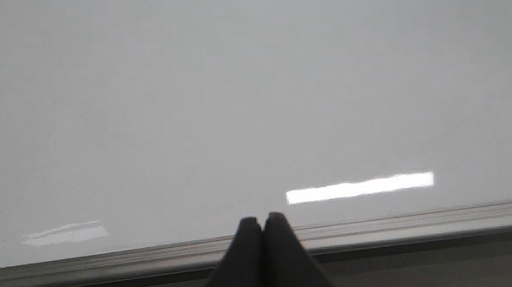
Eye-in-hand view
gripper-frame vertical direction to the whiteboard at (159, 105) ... down
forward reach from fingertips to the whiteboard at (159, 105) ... 235 millimetres
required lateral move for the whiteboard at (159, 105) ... left
